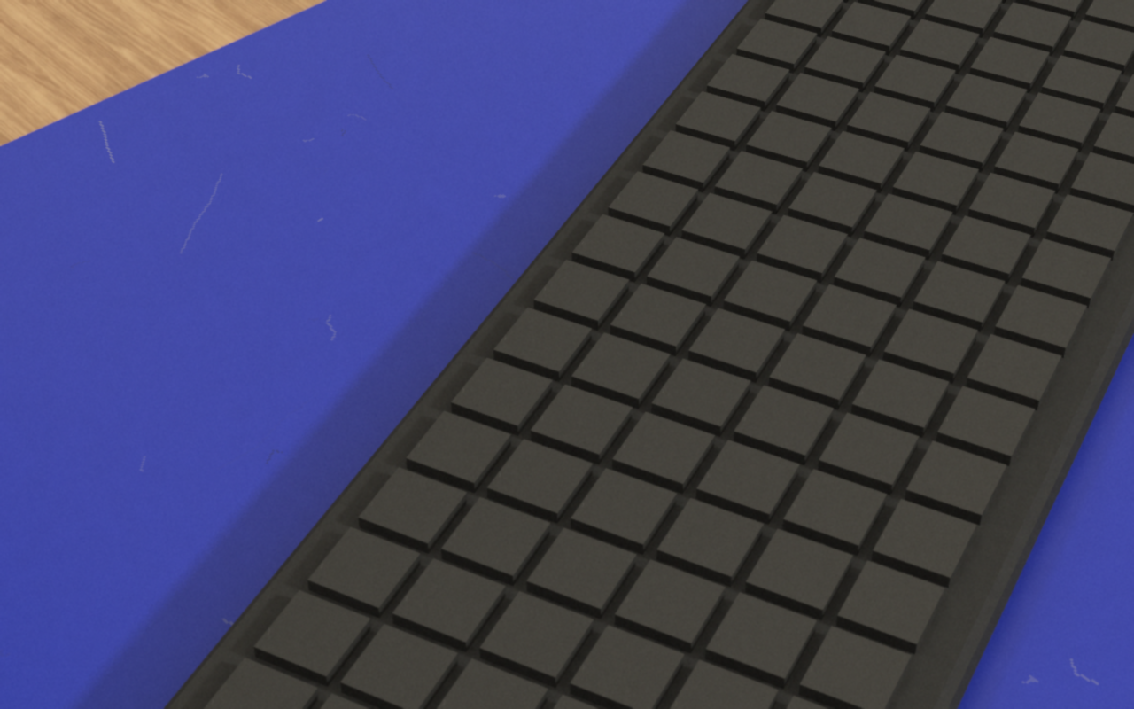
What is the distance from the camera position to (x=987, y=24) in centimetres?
56.4

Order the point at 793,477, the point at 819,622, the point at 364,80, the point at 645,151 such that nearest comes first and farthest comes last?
1. the point at 819,622
2. the point at 793,477
3. the point at 645,151
4. the point at 364,80

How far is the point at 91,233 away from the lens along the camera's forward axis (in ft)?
1.715

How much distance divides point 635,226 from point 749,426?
71 mm

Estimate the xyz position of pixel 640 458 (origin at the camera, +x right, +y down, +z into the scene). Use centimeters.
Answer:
(1.5, 2.1, 43.9)

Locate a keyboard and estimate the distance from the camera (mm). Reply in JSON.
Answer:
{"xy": [751, 392], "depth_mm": 459}

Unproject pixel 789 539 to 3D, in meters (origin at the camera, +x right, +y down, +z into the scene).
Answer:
(0.044, 0.037, 0.422)

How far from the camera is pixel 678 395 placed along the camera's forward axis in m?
0.454

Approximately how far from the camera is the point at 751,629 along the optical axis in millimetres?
405

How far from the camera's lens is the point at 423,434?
0.449 metres

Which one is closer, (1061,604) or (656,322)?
(1061,604)

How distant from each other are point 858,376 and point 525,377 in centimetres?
7.2

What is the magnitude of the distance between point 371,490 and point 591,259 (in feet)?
0.280

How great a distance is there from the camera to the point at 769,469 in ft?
1.434

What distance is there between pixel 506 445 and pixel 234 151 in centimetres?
14.6

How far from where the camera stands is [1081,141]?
0.523 metres

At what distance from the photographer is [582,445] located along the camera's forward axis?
44.2cm

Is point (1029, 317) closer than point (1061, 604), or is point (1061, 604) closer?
point (1061, 604)
